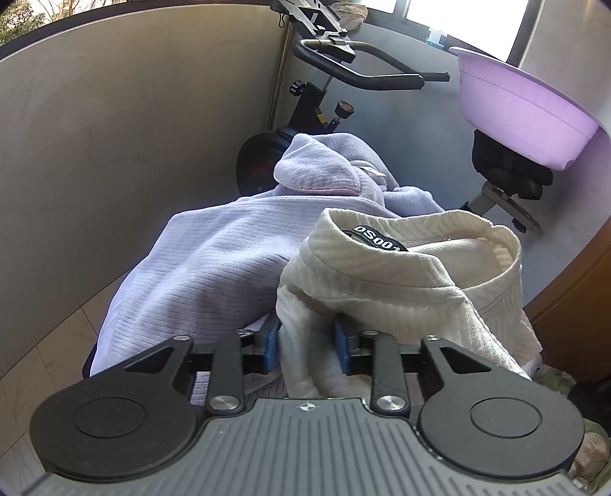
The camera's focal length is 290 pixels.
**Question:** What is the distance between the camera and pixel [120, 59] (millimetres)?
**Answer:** 566 mm

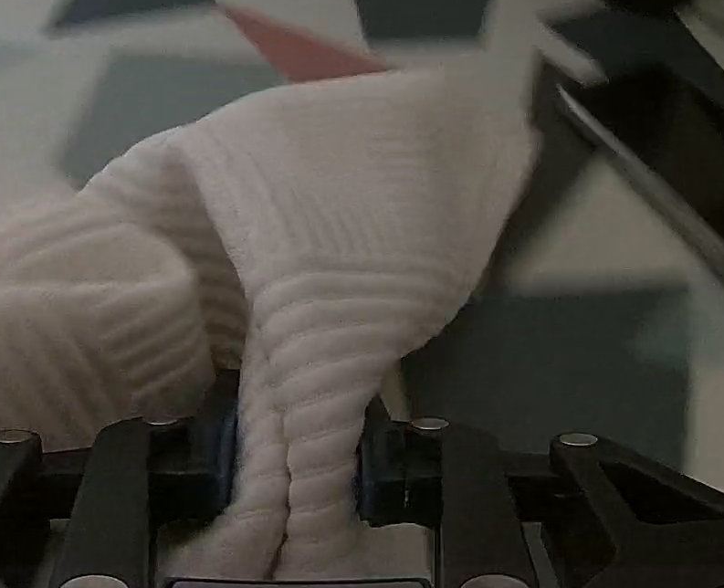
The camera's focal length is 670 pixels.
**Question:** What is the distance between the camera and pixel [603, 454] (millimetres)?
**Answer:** 89 mm

